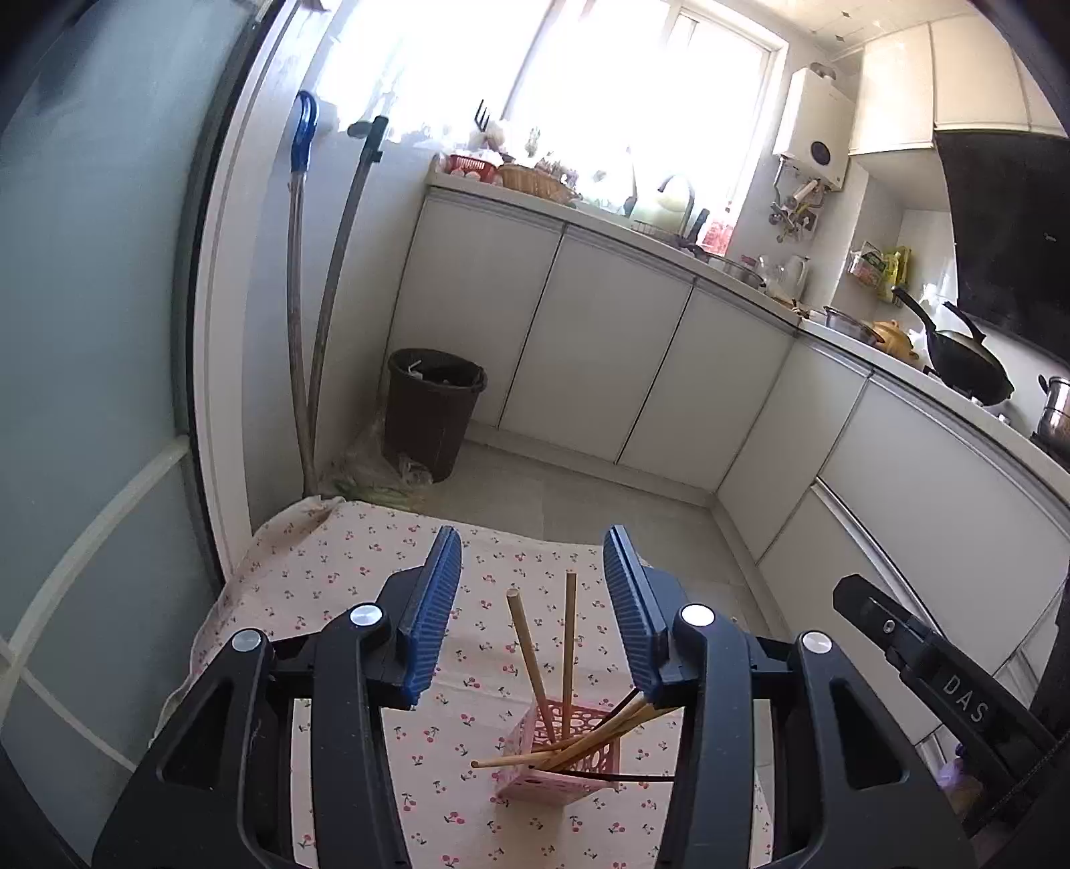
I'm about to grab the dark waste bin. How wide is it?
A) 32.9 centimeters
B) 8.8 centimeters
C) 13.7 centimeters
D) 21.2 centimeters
D
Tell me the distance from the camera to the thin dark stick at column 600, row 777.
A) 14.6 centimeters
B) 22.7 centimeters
B
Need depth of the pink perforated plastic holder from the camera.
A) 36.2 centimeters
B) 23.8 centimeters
B
